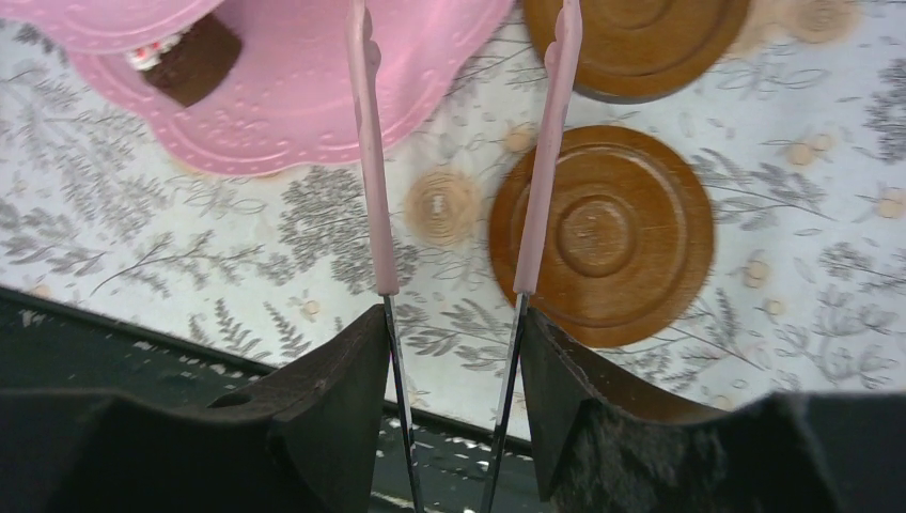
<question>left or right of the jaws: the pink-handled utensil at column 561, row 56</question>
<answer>right</answer>
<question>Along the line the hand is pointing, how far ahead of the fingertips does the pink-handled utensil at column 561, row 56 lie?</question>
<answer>6.3 cm</answer>
